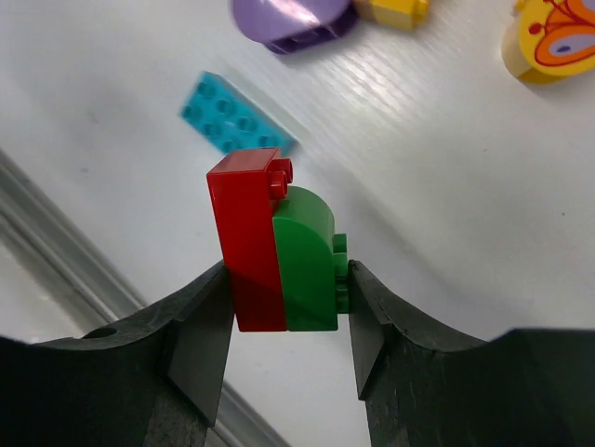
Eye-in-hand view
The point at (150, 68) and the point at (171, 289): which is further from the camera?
the point at (171, 289)
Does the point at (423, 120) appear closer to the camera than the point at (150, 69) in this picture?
yep
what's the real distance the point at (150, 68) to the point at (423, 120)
6.8 in
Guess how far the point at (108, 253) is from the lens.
10.9 in
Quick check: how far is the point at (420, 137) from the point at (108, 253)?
9.4 in
